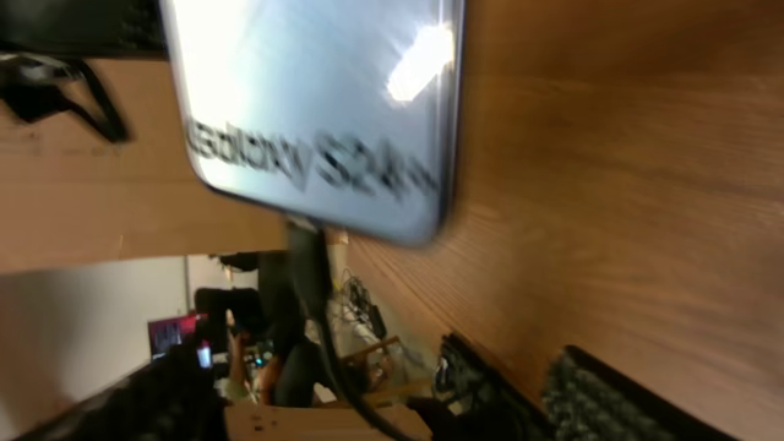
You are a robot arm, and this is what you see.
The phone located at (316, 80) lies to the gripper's left.
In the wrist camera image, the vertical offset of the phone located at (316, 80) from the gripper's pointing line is 2.5 in up.
